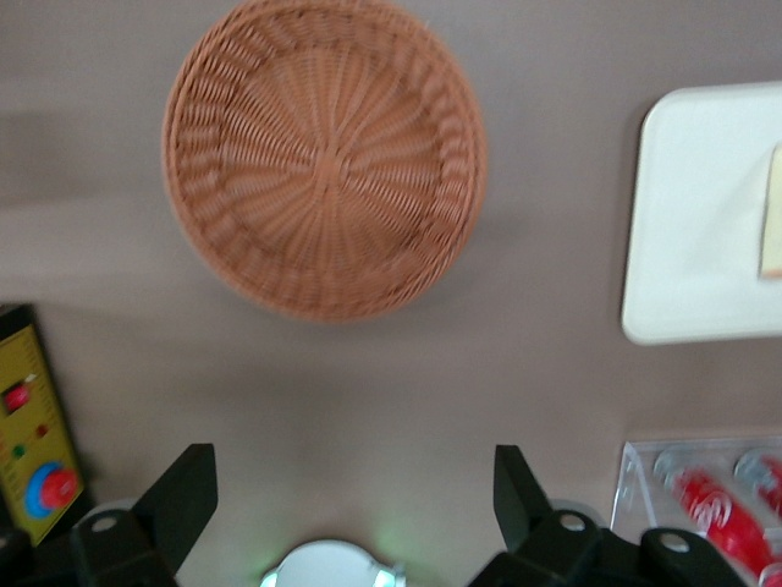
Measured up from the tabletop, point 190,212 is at 5.1 cm.
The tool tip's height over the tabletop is 36.4 cm.
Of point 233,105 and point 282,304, point 233,105 is lower.
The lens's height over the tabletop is 49.8 cm.
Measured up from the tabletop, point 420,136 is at 1.5 cm.
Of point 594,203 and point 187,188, point 187,188 is higher.
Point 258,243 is 1.5 cm above the tabletop.
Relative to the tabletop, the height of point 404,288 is 5.5 cm.
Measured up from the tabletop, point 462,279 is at 0.0 cm.
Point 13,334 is 4.0 cm above the tabletop.
